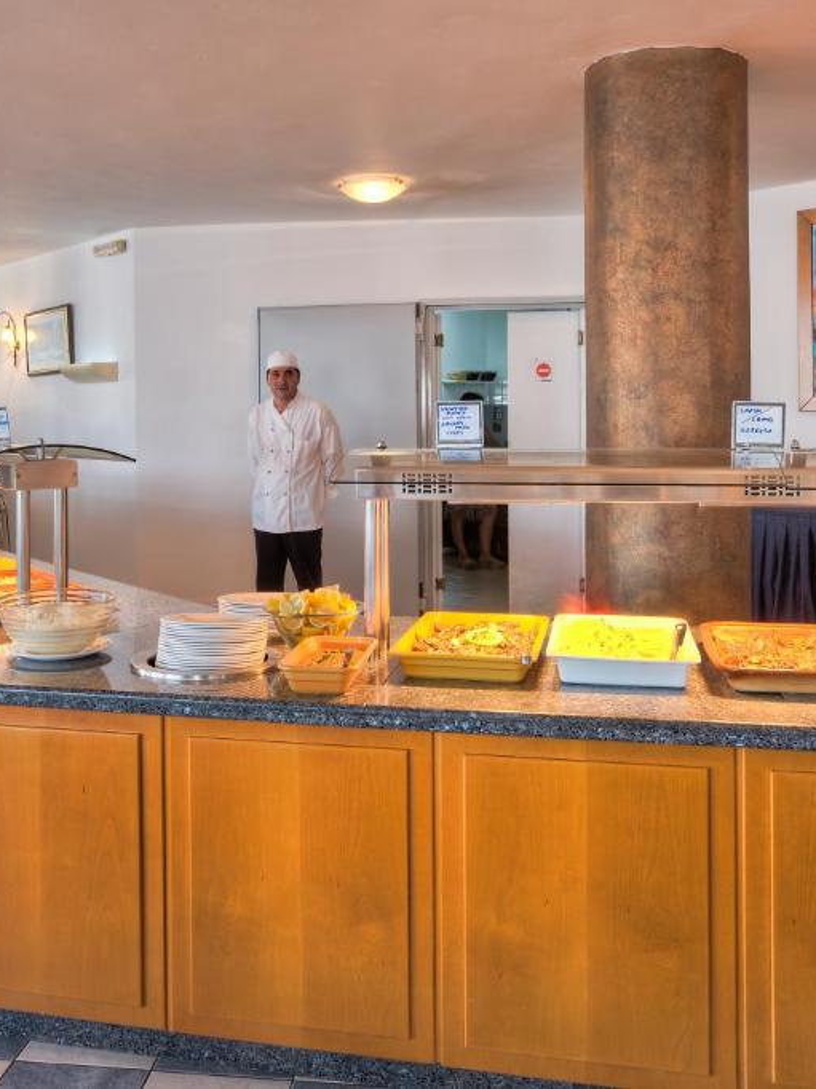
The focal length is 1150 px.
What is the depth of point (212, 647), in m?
2.580
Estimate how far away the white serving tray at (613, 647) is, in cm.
241.2
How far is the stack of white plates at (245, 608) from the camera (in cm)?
296.9
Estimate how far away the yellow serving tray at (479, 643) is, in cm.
247.3
